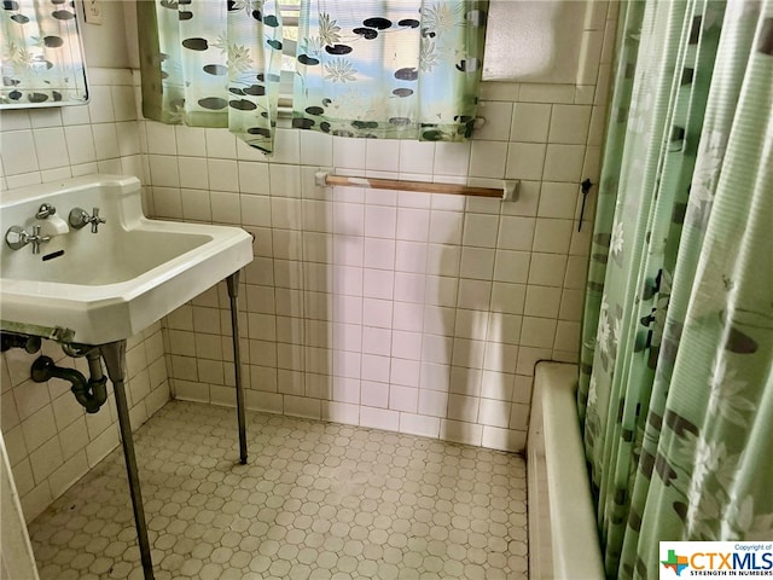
- The metal sink leg at (236, 359) — real length?
- ~0.61 m.
- Estimate the distance between the camera and the metal sink leg at (236, 359).
- ~2.41 m.
